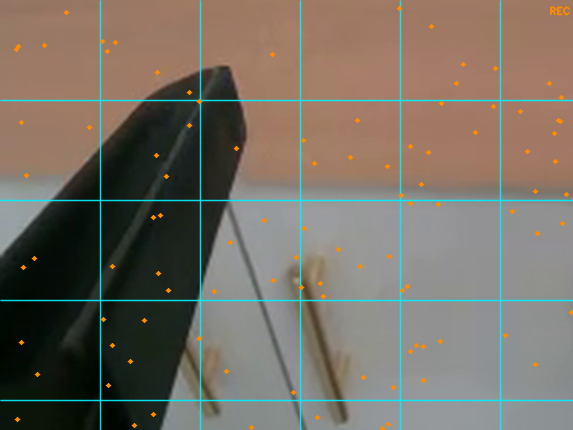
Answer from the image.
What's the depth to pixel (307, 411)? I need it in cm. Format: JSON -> {"value_cm": 63.9}
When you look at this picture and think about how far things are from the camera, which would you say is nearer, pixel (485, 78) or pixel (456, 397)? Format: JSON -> {"value": "pixel (485, 78)"}
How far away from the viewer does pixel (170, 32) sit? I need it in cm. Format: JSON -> {"value_cm": 52.7}
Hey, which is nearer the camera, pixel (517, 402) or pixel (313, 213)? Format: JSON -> {"value": "pixel (313, 213)"}
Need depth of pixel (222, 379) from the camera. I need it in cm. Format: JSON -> {"value_cm": 62.1}
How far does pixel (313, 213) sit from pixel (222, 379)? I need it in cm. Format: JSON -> {"value_cm": 20.1}
